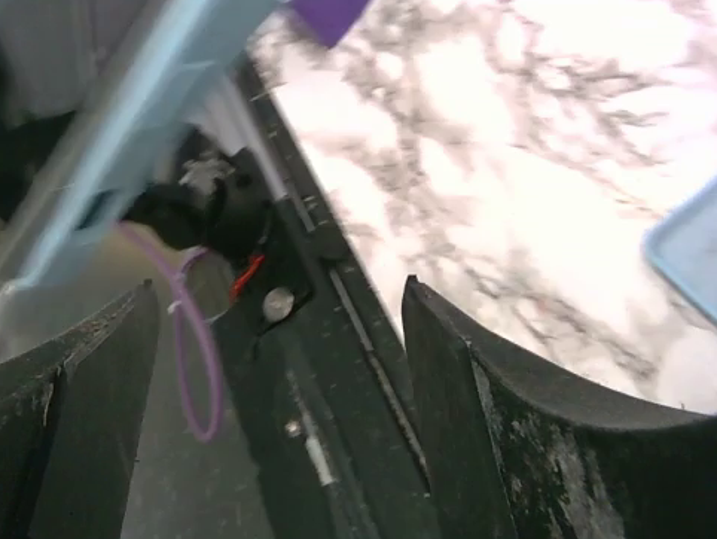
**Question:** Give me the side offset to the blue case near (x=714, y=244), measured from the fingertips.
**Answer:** 22.0 cm to the right.

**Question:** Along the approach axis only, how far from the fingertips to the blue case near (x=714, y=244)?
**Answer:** ~10.2 cm.

